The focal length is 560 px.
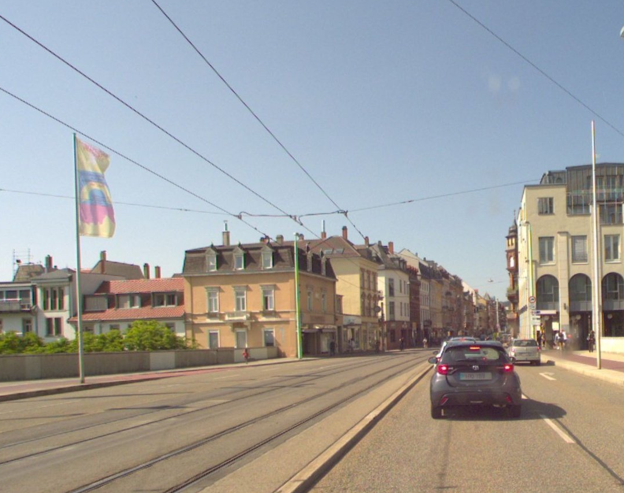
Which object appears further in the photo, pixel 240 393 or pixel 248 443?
pixel 240 393

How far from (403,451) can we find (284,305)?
156 feet

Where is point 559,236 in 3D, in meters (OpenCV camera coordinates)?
(21.38, -1.27, 46.01)

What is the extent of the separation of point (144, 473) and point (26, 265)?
93.5 m

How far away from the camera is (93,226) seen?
26.1 m

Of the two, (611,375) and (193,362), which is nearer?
(611,375)

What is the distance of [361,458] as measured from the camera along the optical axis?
6929 millimetres

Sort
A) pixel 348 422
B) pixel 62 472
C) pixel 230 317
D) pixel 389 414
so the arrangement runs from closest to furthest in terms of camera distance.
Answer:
pixel 62 472 → pixel 348 422 → pixel 389 414 → pixel 230 317

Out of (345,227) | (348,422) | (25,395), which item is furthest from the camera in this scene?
(345,227)

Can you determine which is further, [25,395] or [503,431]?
[25,395]

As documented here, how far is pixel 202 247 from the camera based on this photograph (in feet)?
202

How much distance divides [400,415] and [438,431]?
2.13 metres

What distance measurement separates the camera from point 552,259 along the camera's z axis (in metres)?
46.1

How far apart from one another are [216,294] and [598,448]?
52.0 m

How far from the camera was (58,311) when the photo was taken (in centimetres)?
6320

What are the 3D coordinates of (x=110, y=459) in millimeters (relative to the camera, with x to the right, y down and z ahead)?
(-2486, 2697, 7674)

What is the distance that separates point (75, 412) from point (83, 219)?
42.0 ft

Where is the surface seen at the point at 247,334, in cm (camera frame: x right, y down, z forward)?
(-572, 826, 5544)

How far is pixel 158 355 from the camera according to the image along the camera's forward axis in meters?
37.3

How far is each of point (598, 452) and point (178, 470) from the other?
16.7 feet

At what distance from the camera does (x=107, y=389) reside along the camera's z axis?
77.7ft

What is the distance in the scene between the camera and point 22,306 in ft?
213

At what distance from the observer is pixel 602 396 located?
488 inches
